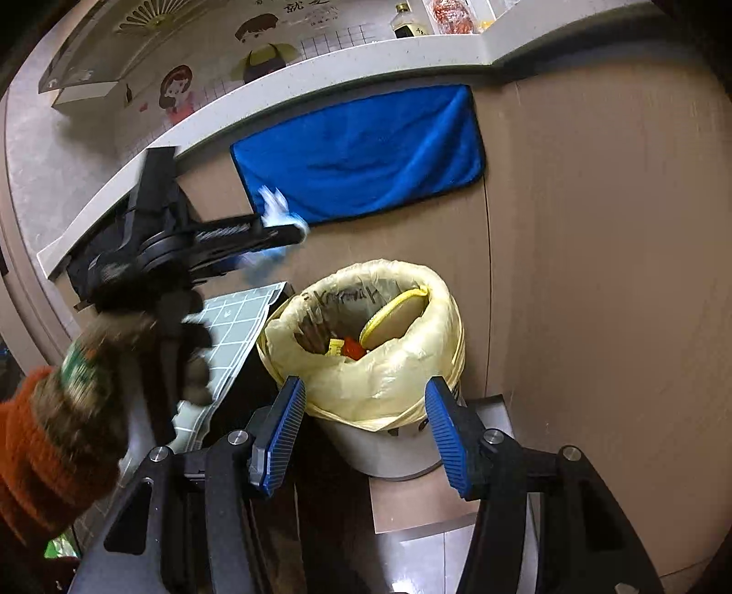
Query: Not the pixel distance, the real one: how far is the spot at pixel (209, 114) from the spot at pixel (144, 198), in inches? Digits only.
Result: 11.5
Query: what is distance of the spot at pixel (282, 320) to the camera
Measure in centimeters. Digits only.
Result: 37.4
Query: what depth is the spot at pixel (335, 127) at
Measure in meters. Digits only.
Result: 0.332
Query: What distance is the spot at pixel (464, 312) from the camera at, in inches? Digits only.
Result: 19.6
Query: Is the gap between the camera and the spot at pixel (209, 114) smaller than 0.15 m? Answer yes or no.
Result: No.
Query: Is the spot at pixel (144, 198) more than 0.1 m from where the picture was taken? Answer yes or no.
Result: Yes.
